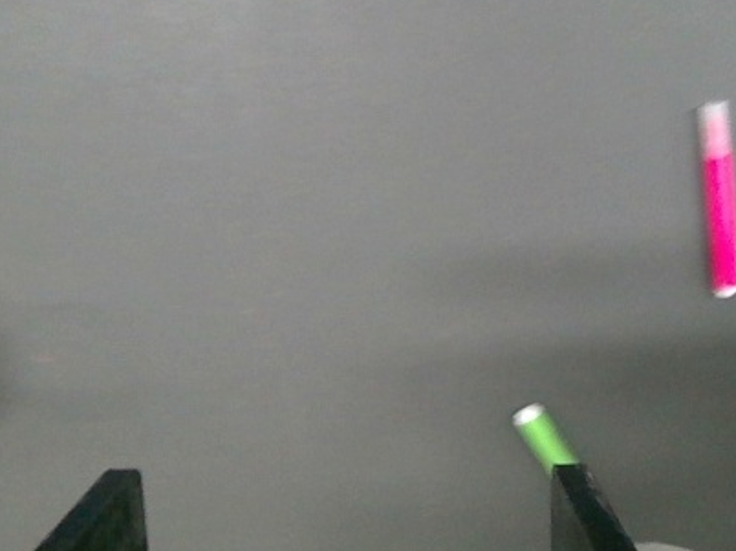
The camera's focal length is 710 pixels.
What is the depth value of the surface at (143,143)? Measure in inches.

19.1in

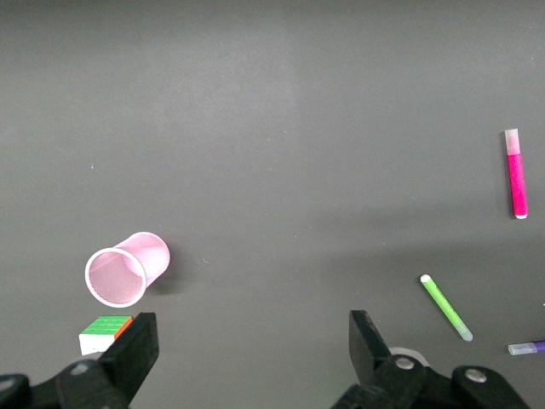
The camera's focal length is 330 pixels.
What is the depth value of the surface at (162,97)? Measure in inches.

19.8in

